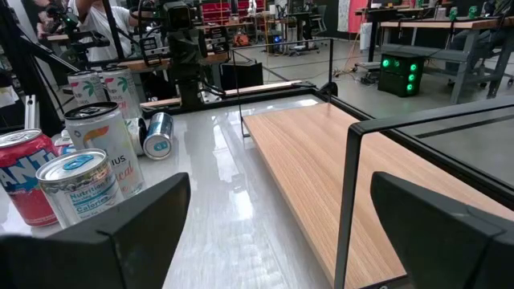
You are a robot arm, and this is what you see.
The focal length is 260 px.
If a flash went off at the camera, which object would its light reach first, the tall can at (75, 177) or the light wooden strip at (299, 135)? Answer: the tall can
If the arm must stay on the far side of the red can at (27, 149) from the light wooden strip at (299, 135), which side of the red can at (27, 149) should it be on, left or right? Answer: left
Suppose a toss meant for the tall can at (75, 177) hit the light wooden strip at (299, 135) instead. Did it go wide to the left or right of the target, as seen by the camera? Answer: right
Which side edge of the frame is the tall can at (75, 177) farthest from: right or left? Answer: right
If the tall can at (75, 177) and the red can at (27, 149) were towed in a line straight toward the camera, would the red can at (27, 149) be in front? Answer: no
